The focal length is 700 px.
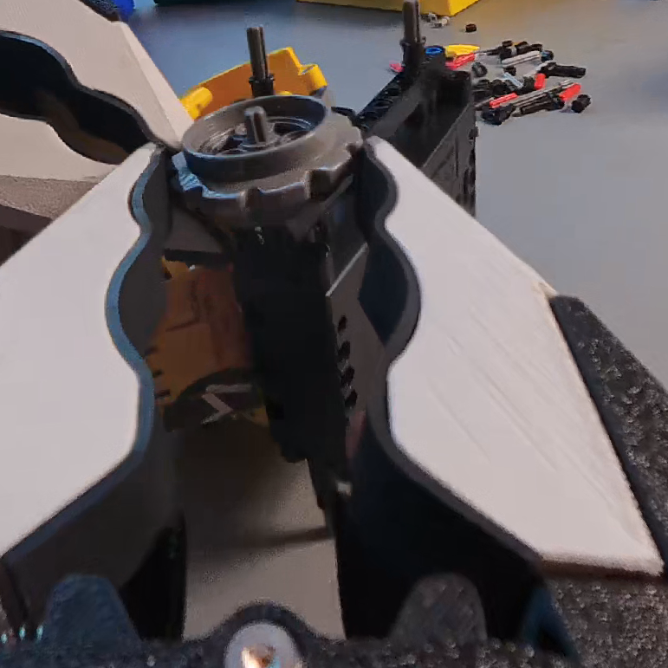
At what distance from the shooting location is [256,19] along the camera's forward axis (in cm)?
60.6

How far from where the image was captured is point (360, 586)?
0.201 metres

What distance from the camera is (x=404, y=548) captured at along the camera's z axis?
80mm

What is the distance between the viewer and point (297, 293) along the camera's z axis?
0.462ft

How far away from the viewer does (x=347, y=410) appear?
165 mm

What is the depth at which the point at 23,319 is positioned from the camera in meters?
0.086

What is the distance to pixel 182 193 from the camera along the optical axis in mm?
129
